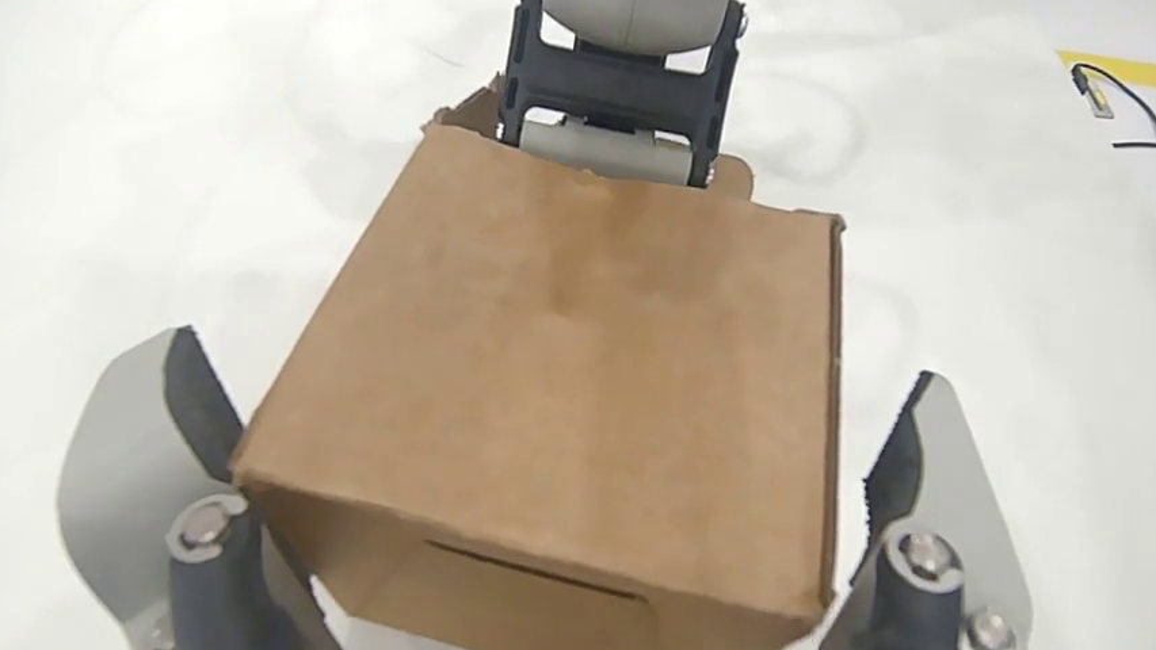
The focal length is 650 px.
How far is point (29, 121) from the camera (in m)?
0.241
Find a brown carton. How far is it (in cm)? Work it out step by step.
Position in the image: (546, 427)
Endpoints: (303, 333), (833, 465)
Size in pixels = √((833 − 303)² + (465 − 333)²) = 546 px
True size ≈ 8.2 cm
Distance = focal length × true size ÷ size in pixels = 650 × 8.2 ÷ 546 = 9.8 cm
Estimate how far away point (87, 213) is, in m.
0.216
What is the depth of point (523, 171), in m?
0.127
